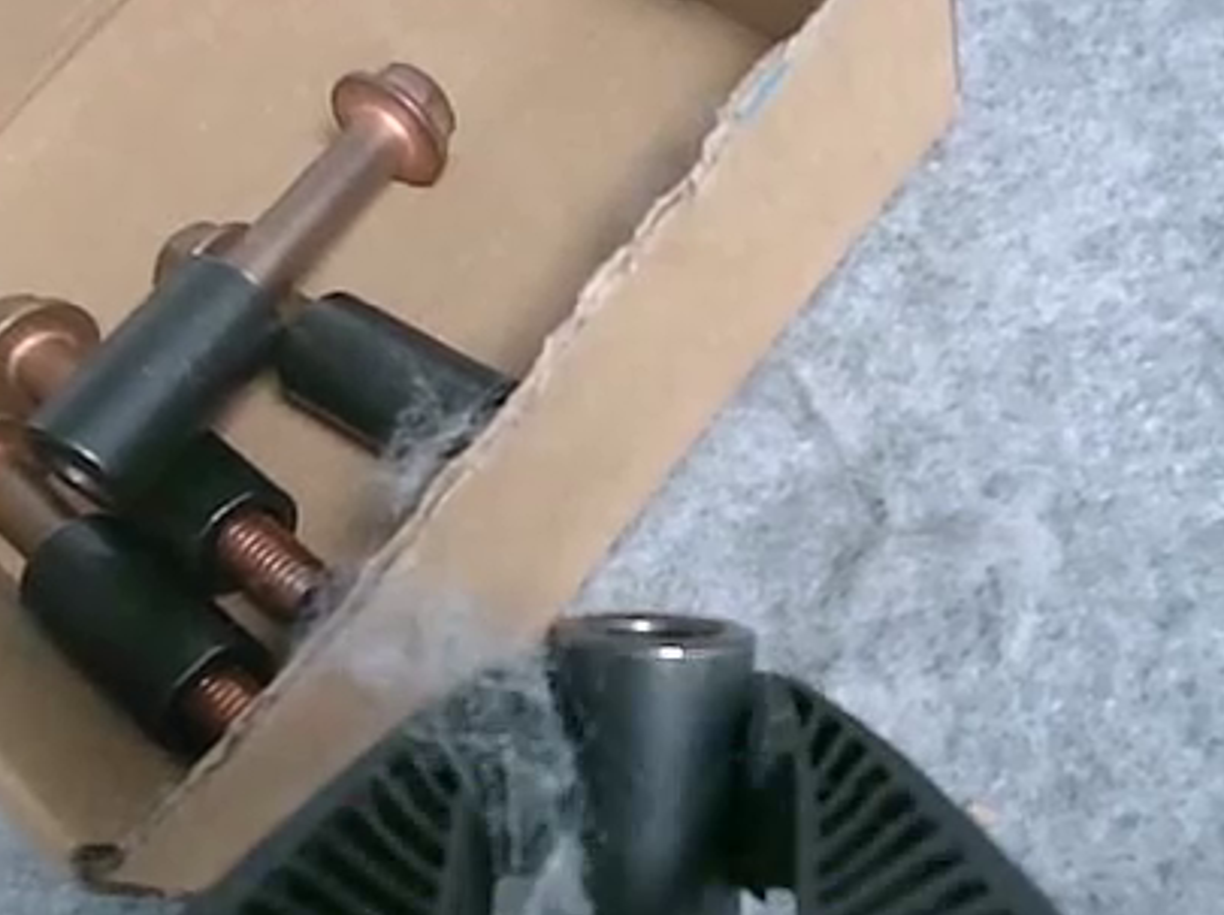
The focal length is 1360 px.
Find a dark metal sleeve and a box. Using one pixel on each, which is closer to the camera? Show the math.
Dark metal sleeve: at (367, 372), depth ≈ 19.4 cm
Box: at (58, 40), depth ≈ 25.4 cm
Depths: 19.4 < 25.4
Closer: dark metal sleeve
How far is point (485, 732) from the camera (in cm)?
11.4
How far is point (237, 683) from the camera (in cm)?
18.4
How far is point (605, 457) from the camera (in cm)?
17.5
